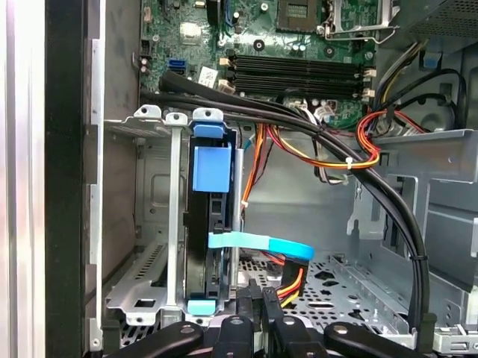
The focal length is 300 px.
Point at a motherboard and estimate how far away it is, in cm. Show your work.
Position in the image: (261, 48)
Edge pixels: (142, 25), (365, 70)
Size in the image = sqrt((365 - 142)**2 + (70 - 25)**2) = 227 px
Real size ~ 23.1 cm
Depth = focal length * real size / size in the image = 300 * 23.1 / 227 = 30.5 cm
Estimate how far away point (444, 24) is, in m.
0.264
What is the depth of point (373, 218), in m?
0.284
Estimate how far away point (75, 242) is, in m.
0.154
